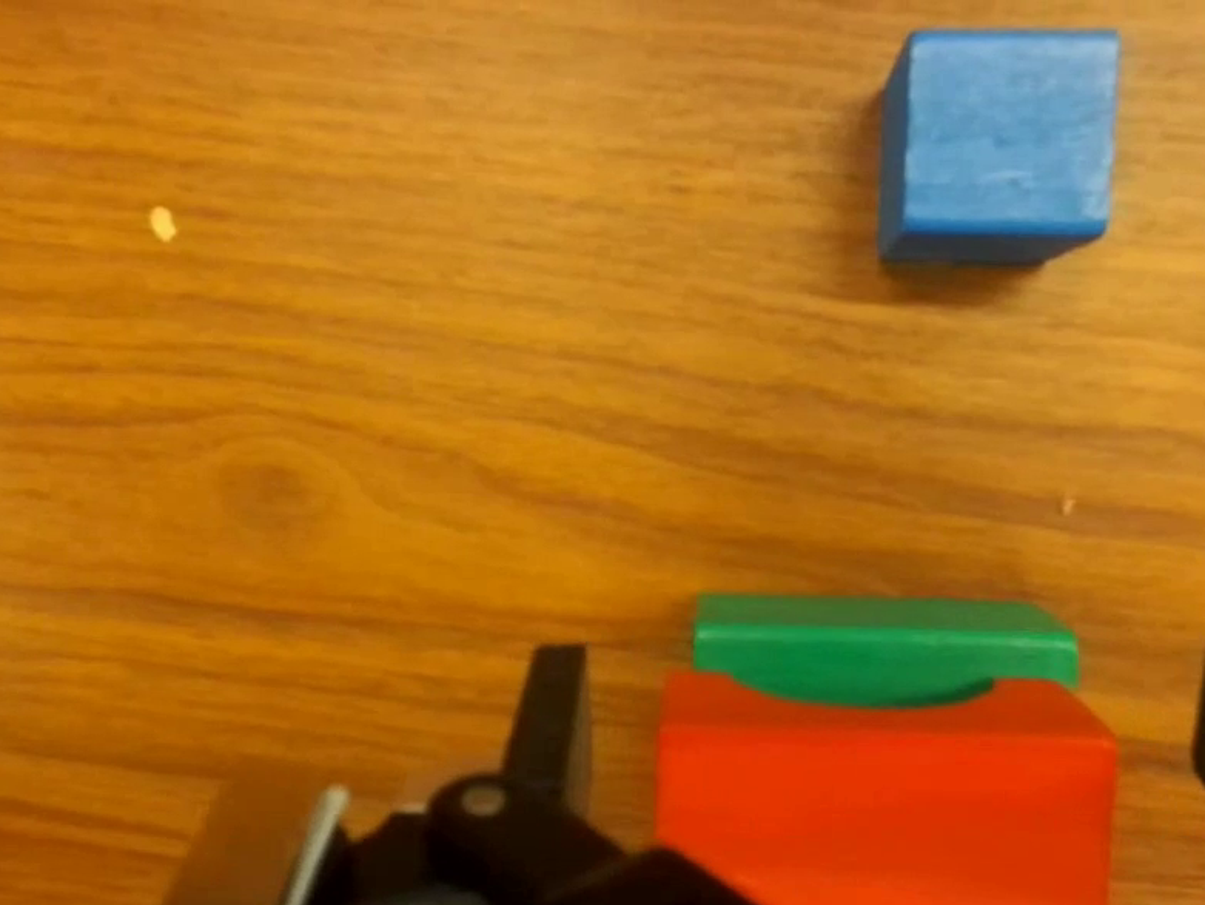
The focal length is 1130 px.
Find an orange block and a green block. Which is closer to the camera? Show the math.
Orange block: pixel (883, 819), depth ~ 16.4 cm
Green block: pixel (883, 652), depth ~ 18.5 cm
Depths: 16.4 < 18.5
Answer: orange block
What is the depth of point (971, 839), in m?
0.163
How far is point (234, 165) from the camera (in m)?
0.208
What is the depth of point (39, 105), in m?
0.208
